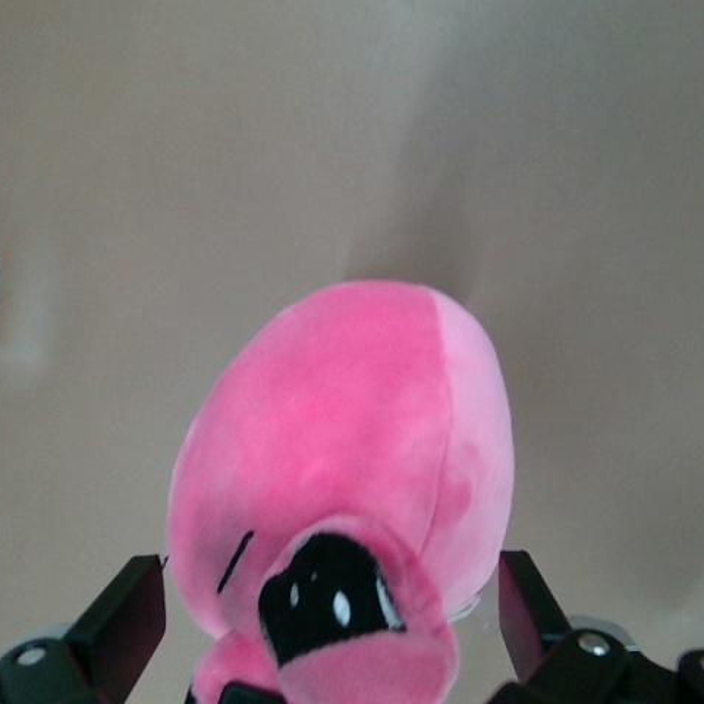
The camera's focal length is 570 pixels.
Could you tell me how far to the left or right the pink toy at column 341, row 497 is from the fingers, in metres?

0.002 m to the right.

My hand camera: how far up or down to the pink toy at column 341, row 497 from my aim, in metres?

0.011 m up.

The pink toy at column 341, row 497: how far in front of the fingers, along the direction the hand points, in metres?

0.022 m.

